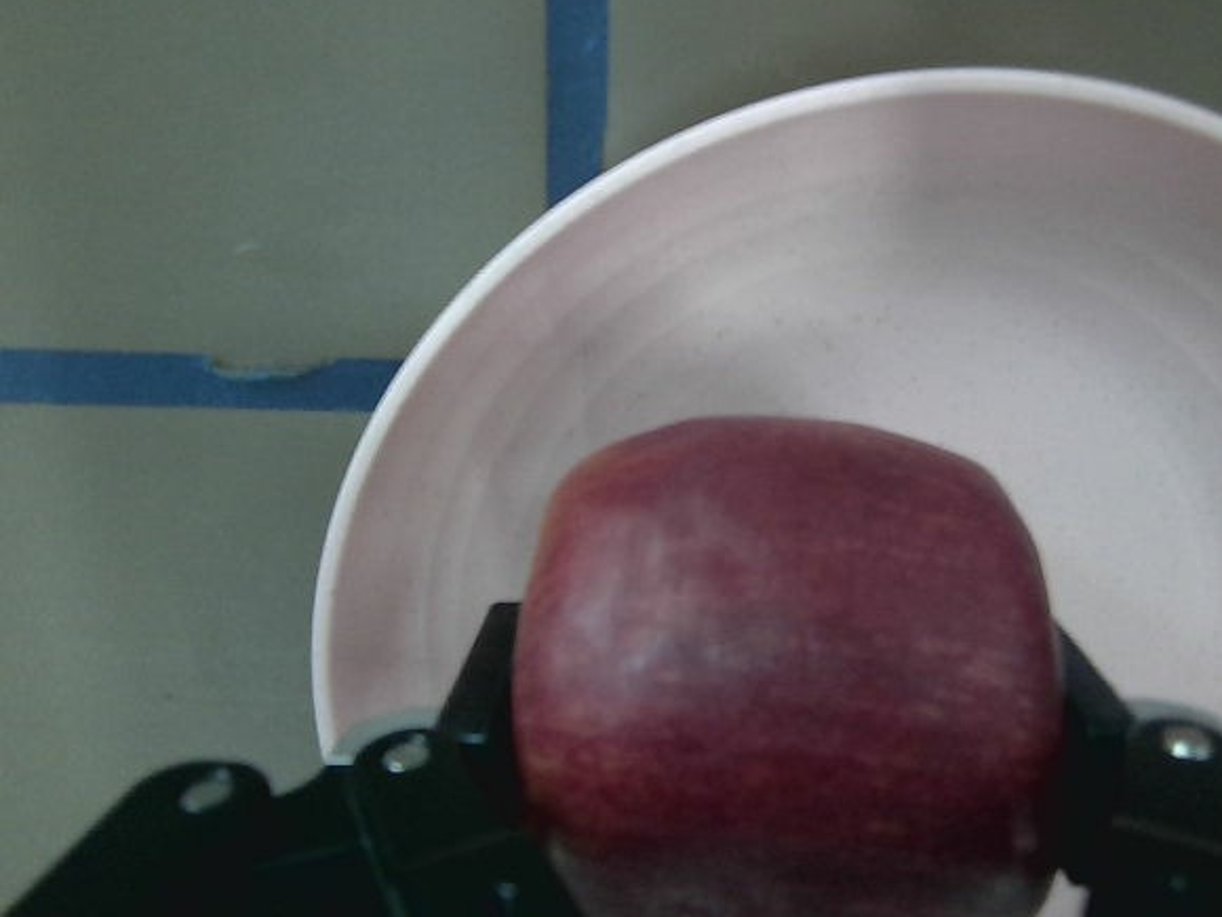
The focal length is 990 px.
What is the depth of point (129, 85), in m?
0.159
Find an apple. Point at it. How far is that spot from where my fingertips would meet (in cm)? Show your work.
Where the fingertips would meet: at (762, 647), depth: about 15.9 cm
Apple: at (789, 694), depth: about 10.3 cm
Forward = object depth - fingertip depth = 10.3 - 15.9 = -5.6 cm
Right of the fingertips: about -0.1 cm
Down from the fingertips: about -0.9 cm
Total distance = sqrt(forward^2 + right^2 + down^2) = sqrt((-5.6)^2 + (-0.1)^2 + (-0.9)^2) = 5.7 cm
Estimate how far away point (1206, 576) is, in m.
0.181
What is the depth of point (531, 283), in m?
0.144
